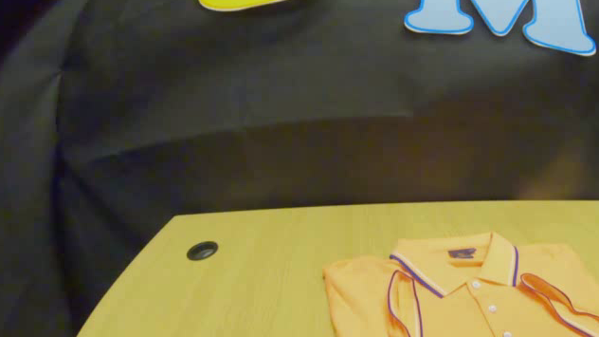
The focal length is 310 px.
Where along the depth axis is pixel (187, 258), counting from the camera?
Its depth is about 46.4 cm.

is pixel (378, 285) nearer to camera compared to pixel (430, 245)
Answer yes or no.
Yes.

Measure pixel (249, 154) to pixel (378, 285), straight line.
Roughly 40.3 cm in a straight line.

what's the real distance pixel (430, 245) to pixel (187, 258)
The distance is about 38.5 cm.

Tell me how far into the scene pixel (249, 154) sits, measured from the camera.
It's about 61.3 cm away.

